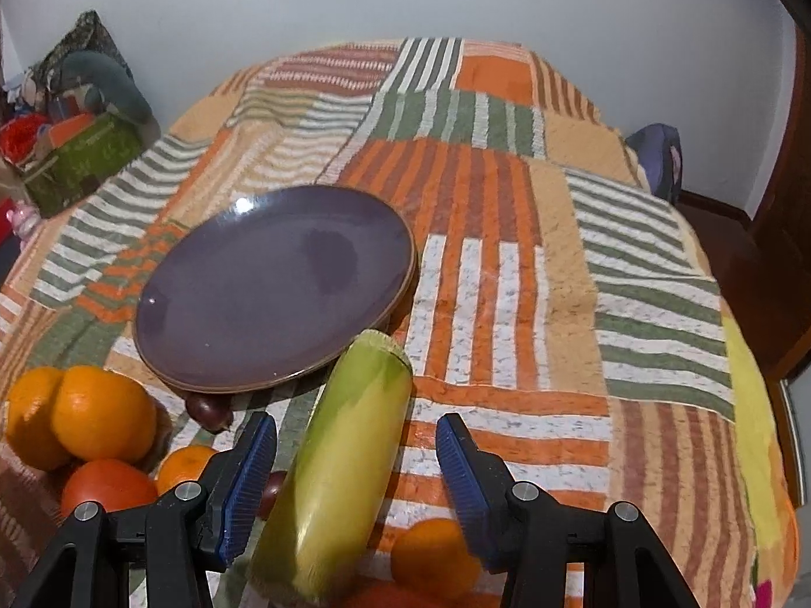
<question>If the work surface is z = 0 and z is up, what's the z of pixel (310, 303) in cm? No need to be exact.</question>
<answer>0 cm</answer>
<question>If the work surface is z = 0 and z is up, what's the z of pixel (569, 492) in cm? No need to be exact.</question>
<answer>0 cm</answer>
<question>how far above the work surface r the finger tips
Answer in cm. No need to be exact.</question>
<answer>3 cm</answer>
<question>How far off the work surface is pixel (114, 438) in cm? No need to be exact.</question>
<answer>3 cm</answer>
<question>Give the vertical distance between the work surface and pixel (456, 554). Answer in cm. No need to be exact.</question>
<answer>2 cm</answer>
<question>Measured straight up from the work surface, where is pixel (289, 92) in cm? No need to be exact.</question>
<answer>3 cm</answer>
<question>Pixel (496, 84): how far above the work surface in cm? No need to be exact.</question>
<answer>2 cm</answer>
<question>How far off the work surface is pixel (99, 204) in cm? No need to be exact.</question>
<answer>2 cm</answer>
